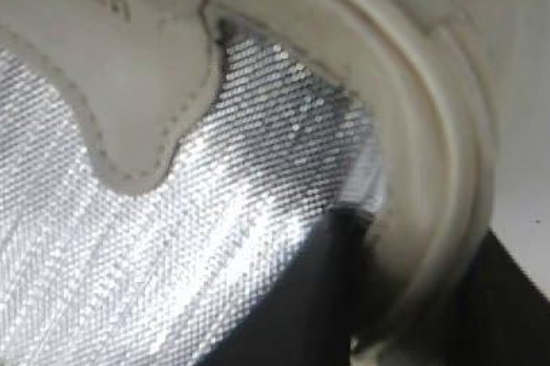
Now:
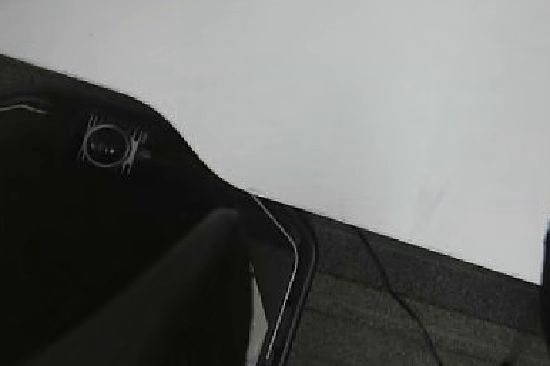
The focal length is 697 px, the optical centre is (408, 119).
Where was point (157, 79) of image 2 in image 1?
out of view
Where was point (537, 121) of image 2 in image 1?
out of view
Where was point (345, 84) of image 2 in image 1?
out of view
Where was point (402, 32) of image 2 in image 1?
out of view
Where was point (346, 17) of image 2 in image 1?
out of view
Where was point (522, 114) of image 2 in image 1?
out of view
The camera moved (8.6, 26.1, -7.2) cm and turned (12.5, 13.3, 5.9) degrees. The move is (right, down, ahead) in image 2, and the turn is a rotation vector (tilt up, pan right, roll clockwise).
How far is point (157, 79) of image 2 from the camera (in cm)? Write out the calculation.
Same point in image 1: out of view, so can't triangulate
Estimated depth ≈ 29.7 cm
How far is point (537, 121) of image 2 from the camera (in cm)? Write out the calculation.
Same point in image 1: out of view, so can't triangulate
Estimated depth ≈ 30.3 cm
